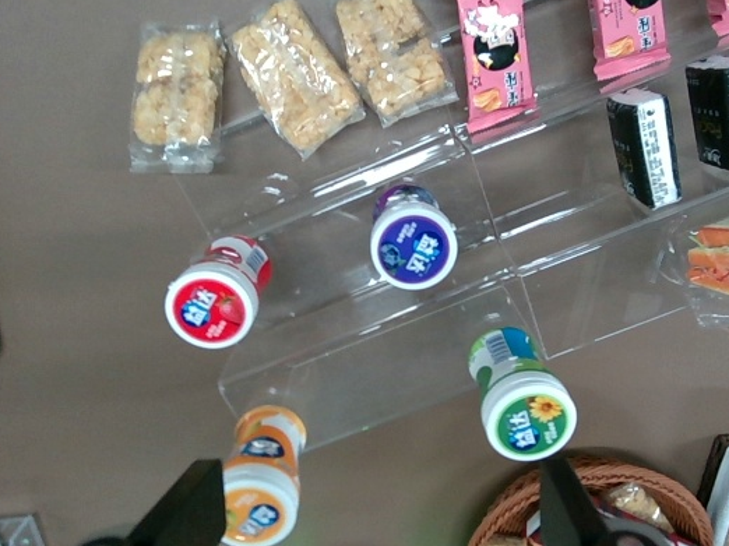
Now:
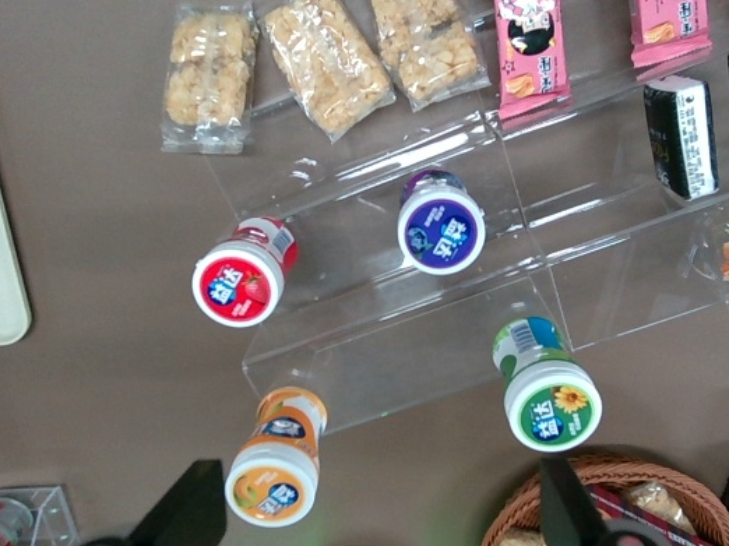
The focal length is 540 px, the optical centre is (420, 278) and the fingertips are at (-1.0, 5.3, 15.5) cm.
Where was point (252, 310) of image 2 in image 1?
[227, 331]
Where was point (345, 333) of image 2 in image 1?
[322, 349]
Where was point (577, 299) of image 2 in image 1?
[550, 307]
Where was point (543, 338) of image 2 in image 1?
[518, 349]
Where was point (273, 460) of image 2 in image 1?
[252, 481]
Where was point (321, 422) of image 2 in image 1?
[301, 439]
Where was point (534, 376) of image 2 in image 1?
[509, 387]
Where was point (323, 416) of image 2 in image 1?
[302, 434]
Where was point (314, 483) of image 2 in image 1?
[295, 502]
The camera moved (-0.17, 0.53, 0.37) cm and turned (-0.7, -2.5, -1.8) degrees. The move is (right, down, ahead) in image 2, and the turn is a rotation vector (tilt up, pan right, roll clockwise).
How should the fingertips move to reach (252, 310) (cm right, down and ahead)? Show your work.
Match in image 1: (227, 331)
Lens distortion: small
Without the rotation = (227, 331) rotated by (0.7, 2.5, 1.8) degrees = (252, 318)
Shift in y = 318 - 310 = 8 px, too small to triangulate
Depth ~ 35.0 cm
Right of the camera = (x - centre x) * depth / focal length = (252 - 420) * 35.0 / 540 = -10.9 cm
Down from the camera = (y - centre y) * depth / focal length = (310 - 278) * 35.0 / 540 = 2.1 cm
From the fingertips = (right, down, depth) - fingertips = (-10.9, 2.1, 35.0) - (-1.0, 5.3, 15.5) = (-9.9, -3.2, 19.5) cm
Would closing now pinch that exact spot? no
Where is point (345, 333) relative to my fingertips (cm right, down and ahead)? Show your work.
Match in image 1: (322, 349)
Lens distortion: small
Without the rotation = (322, 349) rotated by (0.7, 2.5, 1.8) degrees = (344, 339)
Shift in y = 339 - 333 = 6 px, too small to triangulate
Depth ~ 38.8 cm
Right of the camera = (x - centre x) * depth / focal length = (345 - 420) * 38.8 / 540 = -5.4 cm
Down from the camera = (y - centre y) * depth / focal length = (333 - 278) * 38.8 / 540 = 4.0 cm
From the fingertips = (right, down, depth) - fingertips = (-5.4, 4.0, 38.8) - (-1.0, 5.3, 15.5) = (-4.4, -1.3, 23.3) cm
Would closing now pinch that exact spot? no
